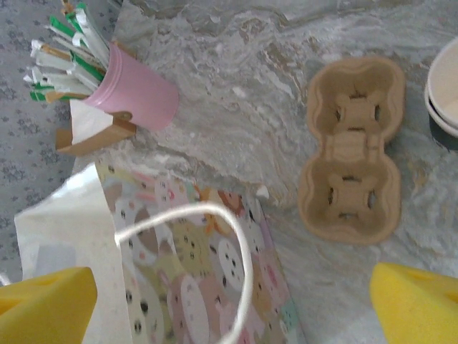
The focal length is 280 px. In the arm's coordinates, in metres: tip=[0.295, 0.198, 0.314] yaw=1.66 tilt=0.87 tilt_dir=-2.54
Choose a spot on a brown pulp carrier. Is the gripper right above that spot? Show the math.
Brown pulp carrier: pixel (348, 200)
Spot straight below the gripper: (357, 259)
Offset right in the image ≈ 0.002 m
Offset up in the image ≈ 0.070 m
Image right, in the arm's axes = (cos(yaw), sin(yaw)) = (cos(1.66), sin(1.66)) = (-0.089, 0.996)
Image up, in the arm's axes = (-sin(yaw), cos(yaw)) = (-0.996, -0.089)
Move = offset right * image right + offset up * image up = 0.002 * (-0.089, 0.996) + 0.070 * (-0.996, -0.089) = (-0.070, -0.004) m
New position = tip + move = (0.295, 0.198) + (-0.070, -0.004) = (0.225, 0.194) m
Distance to move = sqrt((-0.070)^2 + (-0.004)^2) = 0.070 m
Lined up (within 0.02 m)? 0.070 >= 0.02, so no
